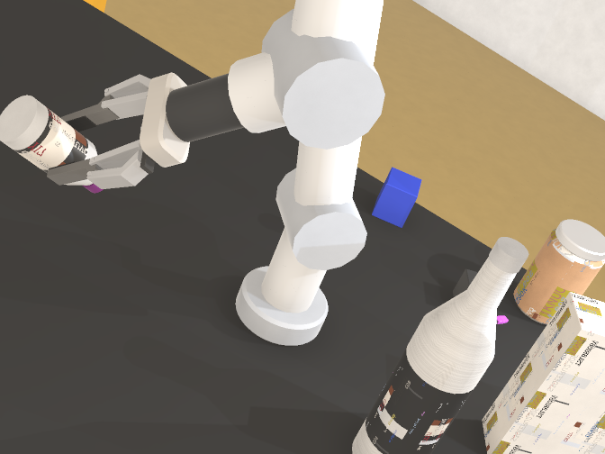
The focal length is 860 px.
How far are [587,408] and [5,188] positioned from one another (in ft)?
2.399

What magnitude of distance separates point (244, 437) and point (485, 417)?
305mm

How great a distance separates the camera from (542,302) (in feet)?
3.931

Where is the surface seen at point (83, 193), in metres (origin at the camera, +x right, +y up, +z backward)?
(-0.284, 0.044, -1.113)

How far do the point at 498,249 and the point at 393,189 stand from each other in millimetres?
519

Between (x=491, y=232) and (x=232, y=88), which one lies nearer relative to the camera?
(x=232, y=88)

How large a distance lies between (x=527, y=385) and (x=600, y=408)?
0.259 feet

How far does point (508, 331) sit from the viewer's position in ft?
3.874

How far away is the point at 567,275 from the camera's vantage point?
116.5 cm

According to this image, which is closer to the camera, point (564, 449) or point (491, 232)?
point (564, 449)

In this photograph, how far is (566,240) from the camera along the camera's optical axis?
1155 mm

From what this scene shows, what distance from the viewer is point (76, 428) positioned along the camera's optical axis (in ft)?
2.713

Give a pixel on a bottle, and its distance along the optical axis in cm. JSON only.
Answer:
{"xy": [441, 363], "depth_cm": 79.7}

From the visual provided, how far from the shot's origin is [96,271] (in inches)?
39.63

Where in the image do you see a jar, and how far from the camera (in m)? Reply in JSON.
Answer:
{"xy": [561, 268], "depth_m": 1.166}

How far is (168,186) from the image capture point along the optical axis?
118.6 cm

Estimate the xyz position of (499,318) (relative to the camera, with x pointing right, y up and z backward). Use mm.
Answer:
(271, -126, -1189)

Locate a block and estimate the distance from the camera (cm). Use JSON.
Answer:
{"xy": [396, 197], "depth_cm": 127.2}

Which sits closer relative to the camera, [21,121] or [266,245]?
[21,121]

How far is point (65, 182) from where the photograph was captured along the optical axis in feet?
2.683
